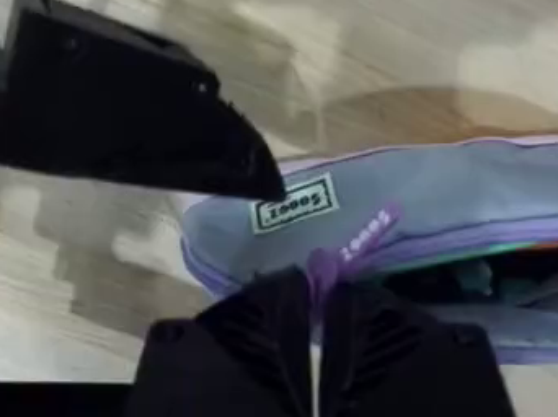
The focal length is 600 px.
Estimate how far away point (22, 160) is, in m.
0.15
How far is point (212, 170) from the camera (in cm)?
18.7
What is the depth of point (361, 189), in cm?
22.9
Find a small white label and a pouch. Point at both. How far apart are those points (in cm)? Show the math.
Small white label: at (312, 199), depth ≈ 23.2 cm
Pouch: at (511, 230), depth ≈ 20.4 cm
Offset in the image plane ≈ 6.9 cm
Depth offset = 23.2 - 20.4 = 2.8 cm
Straight-line distance = √(offset in the image plane² + depth offset²) = √(6.9² + 2.8²) = 7.4 cm
